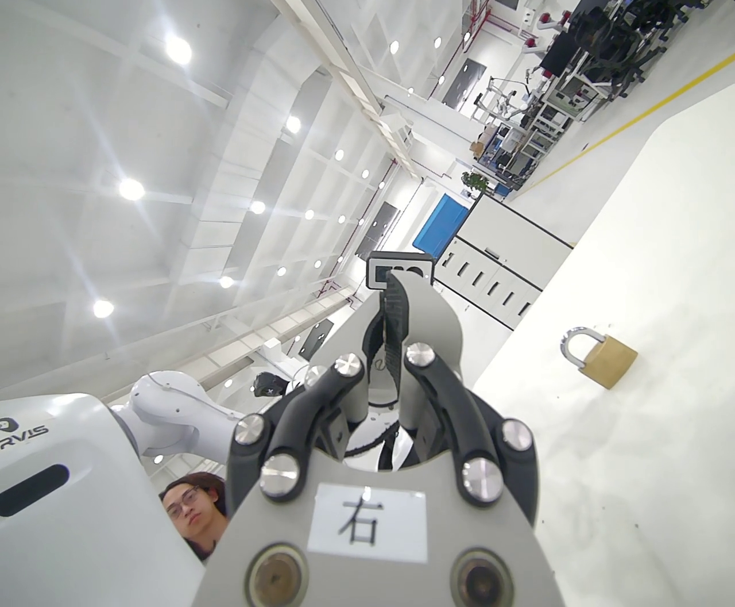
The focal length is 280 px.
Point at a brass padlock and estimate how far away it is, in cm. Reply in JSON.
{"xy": [608, 361], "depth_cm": 24.4}
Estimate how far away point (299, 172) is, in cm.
440.5
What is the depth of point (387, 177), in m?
6.495
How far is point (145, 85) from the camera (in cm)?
230.3
